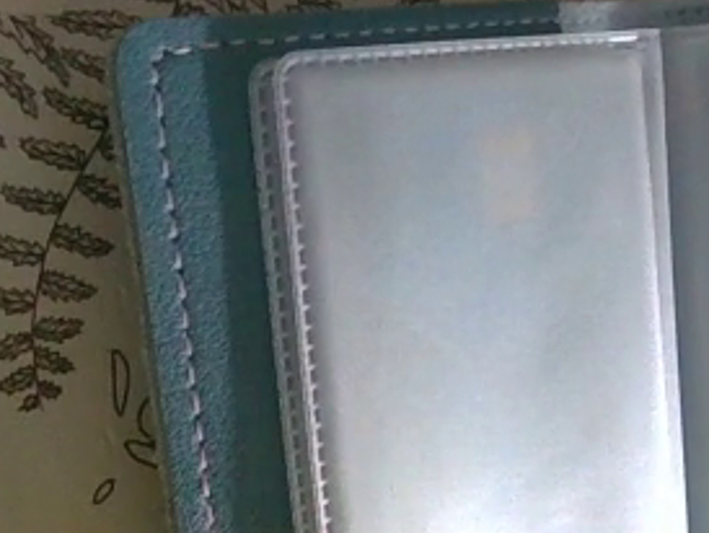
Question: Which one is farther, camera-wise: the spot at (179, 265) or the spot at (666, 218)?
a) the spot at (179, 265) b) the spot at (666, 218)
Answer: b)

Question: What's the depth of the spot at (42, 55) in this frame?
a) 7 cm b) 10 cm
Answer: b)

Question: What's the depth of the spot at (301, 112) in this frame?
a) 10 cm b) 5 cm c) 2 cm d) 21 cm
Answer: a)

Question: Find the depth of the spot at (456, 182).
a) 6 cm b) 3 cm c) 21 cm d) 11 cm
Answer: d)

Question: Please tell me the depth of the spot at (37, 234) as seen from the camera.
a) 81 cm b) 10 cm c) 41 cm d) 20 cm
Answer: b)

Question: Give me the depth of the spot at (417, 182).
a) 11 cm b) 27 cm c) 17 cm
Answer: a)

